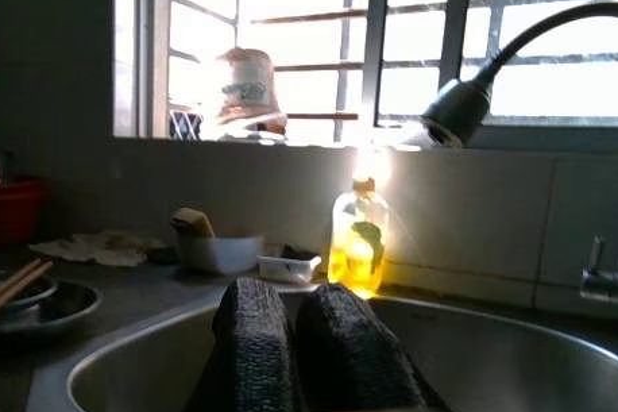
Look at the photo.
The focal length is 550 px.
Q1. How wide does the bowl at (205, 254) measure?
1. 3.1 cm 2. 7.9 cm 3. 2.0 cm 4. 5.0 cm
A1. 4.

Q2. What's the real length of the bowl at (205, 254), longest dimension?
1. 10.7 cm 2. 16.4 cm
A2. 1.

